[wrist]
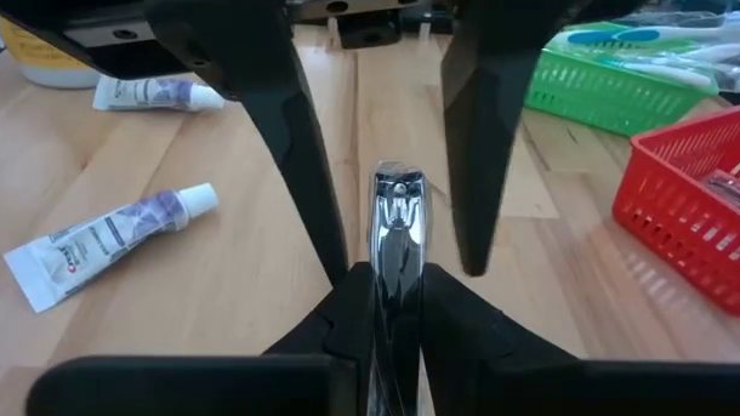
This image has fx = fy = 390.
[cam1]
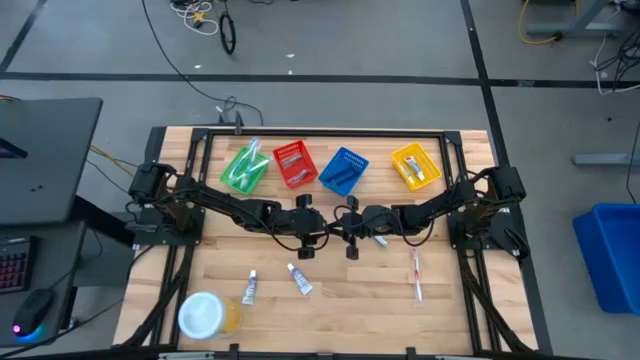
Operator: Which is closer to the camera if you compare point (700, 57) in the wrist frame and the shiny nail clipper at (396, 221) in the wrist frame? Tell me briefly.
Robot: The shiny nail clipper at (396, 221) in the wrist frame is nearer.
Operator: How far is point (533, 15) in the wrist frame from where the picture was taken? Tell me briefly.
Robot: I'd estimate 9.0 centimetres.
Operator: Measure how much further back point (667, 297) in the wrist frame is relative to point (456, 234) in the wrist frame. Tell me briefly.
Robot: Depth difference is 11.1 centimetres.
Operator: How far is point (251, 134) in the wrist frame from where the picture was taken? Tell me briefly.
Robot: The depth is 30.0 centimetres.
